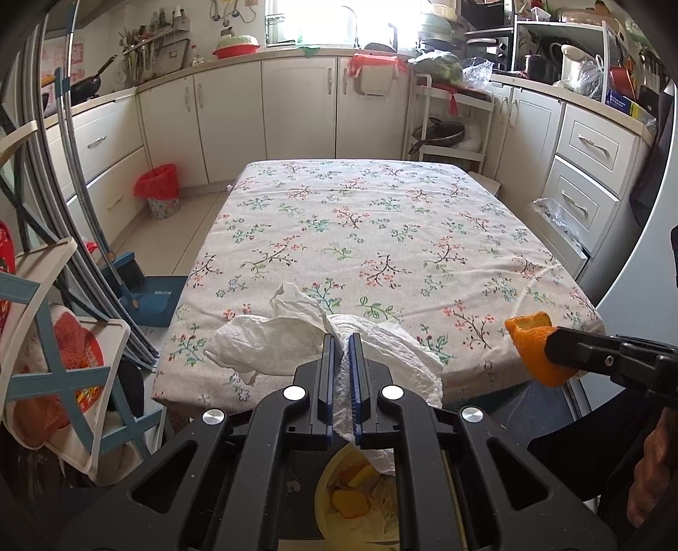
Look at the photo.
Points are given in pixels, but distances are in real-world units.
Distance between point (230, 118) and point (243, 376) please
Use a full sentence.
Taking depth into account, point (230, 118) and point (243, 376) are 1.383 metres apart.
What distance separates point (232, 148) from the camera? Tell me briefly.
The camera is separated from point (232, 148) by 1.206 metres.
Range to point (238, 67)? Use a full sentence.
Relative to the camera, point (238, 67) sits at a depth of 0.902 metres.
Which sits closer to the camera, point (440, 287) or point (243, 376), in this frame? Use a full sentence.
Between point (243, 376) and point (440, 287), the nearer to the camera turns out to be point (243, 376).
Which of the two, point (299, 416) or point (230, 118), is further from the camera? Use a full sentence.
Comparing point (299, 416) with point (230, 118), the object at greater depth is point (230, 118).
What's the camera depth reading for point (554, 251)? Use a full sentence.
The distance from the camera to point (554, 251) comes out to 0.673 metres.
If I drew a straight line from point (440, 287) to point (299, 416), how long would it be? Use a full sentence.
Measured in 3D, the distance from point (440, 287) to point (299, 416) is 0.216 metres.
